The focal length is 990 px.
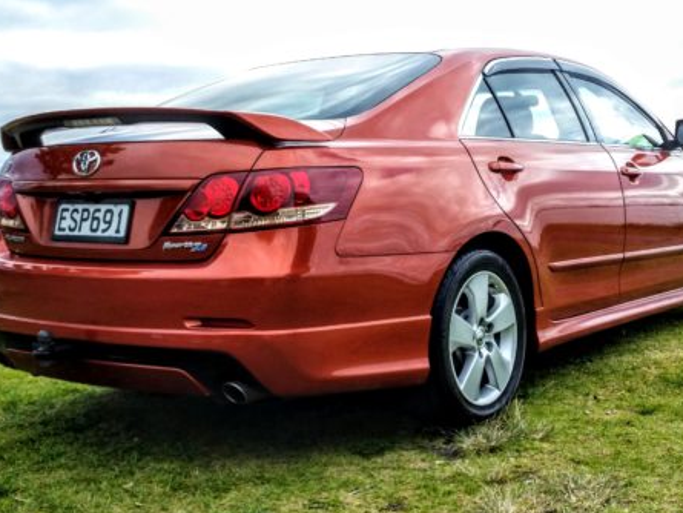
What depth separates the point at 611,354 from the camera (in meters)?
5.07

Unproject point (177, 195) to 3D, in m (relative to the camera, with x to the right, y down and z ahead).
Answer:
(-0.52, -0.19, 3.19)

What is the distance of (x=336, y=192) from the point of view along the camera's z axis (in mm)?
3217

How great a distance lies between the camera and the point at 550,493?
296 cm

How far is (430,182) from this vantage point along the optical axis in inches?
139

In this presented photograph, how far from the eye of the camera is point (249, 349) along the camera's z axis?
3112 mm

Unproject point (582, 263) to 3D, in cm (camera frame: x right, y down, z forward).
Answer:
(109, 3, 445)

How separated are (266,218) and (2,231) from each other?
1.23 m

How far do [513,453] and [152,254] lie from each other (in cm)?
139

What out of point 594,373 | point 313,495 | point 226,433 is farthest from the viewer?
point 594,373

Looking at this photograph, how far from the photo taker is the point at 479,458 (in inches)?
132

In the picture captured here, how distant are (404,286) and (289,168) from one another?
59 centimetres

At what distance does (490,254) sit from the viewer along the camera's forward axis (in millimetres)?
3782

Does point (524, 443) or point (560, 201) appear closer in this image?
point (524, 443)

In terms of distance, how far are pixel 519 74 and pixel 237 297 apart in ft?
6.72

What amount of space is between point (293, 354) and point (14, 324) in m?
1.09

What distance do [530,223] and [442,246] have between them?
658 millimetres

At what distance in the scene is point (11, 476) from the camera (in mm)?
3386

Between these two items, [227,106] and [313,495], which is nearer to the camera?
[313,495]

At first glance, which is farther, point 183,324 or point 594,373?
point 594,373

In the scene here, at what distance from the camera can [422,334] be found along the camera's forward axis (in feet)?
11.4

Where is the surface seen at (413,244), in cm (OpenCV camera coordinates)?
(25, -4, 342)

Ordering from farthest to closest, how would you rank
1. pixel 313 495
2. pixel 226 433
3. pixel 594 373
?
pixel 594 373, pixel 226 433, pixel 313 495
